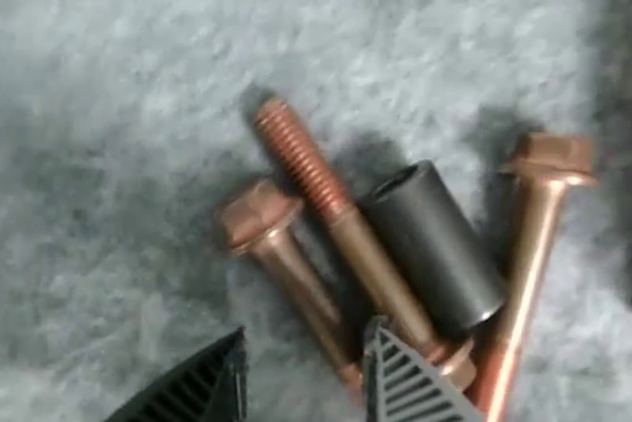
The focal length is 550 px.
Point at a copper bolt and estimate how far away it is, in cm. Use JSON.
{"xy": [281, 128], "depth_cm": 12.1}
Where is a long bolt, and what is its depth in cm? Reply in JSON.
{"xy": [256, 220], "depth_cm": 11.8}
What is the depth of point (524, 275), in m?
0.127
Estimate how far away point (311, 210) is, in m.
0.129
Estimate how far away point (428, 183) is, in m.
0.117
